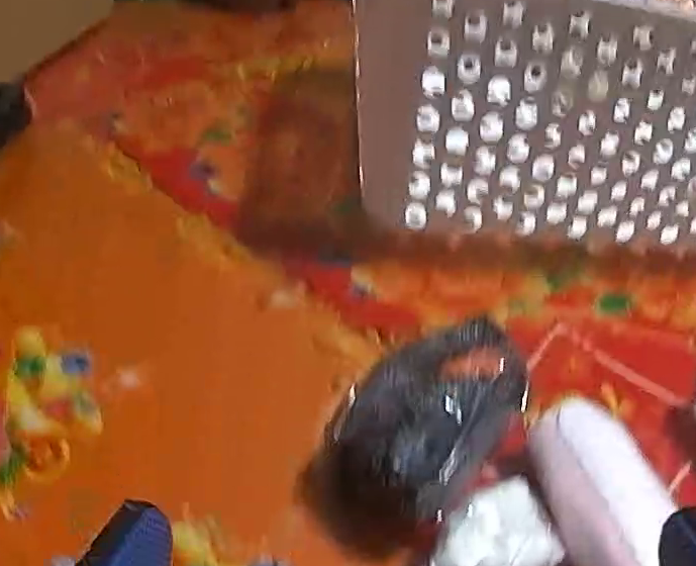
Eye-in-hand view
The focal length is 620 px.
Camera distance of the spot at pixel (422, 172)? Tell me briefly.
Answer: 9.4 in or so.
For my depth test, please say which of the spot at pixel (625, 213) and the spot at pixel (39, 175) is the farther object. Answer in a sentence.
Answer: The more distant is the spot at pixel (39, 175).
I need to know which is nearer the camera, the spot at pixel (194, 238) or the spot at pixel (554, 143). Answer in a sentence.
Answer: Pretty sure it's the spot at pixel (554, 143).
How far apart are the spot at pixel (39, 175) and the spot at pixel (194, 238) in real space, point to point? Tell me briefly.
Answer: Estimated: 4.9 in.
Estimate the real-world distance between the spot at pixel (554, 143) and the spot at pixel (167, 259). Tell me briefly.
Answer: Looks like 6.6 in.
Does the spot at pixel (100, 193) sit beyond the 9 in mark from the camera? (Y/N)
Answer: Y.
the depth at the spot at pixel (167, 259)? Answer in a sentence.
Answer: The spot at pixel (167, 259) sits about 10.4 in away.
